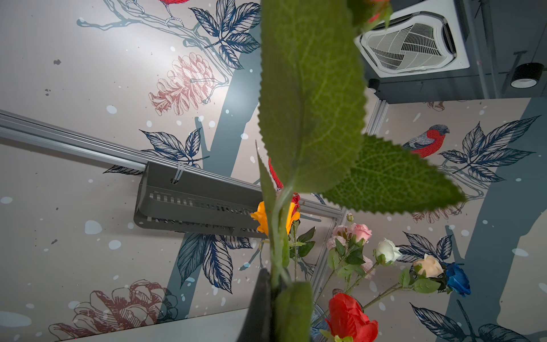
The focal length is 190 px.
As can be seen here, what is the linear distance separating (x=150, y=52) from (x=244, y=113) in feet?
0.84

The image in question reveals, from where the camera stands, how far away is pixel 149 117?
0.45 m

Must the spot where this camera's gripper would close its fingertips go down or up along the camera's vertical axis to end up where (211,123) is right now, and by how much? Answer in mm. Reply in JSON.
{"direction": "up", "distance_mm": 162}

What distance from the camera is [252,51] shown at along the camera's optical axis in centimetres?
55.2

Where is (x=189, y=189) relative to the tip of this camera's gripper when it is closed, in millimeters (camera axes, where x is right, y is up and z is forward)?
(-207, -2, 385)

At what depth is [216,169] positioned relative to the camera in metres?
0.57

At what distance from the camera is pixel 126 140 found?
43.2 centimetres

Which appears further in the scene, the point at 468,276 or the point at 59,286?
the point at 468,276

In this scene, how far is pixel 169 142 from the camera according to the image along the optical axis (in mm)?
482

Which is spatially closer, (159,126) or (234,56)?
(159,126)

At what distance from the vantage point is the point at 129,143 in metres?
0.44

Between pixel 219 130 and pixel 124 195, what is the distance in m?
0.27

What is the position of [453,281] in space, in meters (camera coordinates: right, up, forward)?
(0.450, -0.266, 0.477)

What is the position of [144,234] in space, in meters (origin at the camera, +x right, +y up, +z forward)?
(-0.330, -0.163, 0.495)

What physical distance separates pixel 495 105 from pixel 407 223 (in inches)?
17.09

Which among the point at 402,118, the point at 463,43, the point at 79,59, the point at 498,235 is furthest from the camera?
the point at 463,43

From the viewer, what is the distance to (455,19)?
5.267 ft

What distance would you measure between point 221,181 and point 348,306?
14.63 inches

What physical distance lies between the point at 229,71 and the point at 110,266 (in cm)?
54.8

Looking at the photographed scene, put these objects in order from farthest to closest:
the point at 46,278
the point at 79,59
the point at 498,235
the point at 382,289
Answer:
the point at 382,289, the point at 498,235, the point at 46,278, the point at 79,59

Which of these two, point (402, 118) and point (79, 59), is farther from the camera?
point (402, 118)

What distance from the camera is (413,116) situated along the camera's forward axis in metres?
0.77

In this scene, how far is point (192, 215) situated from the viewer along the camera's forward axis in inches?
14.96

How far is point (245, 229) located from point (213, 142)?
24.4 centimetres

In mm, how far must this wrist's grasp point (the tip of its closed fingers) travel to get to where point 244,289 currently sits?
741

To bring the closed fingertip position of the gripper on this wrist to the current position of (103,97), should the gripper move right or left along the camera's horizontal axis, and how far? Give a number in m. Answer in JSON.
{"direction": "left", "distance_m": 0.346}

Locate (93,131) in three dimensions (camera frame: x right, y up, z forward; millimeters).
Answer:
(-370, 68, 395)
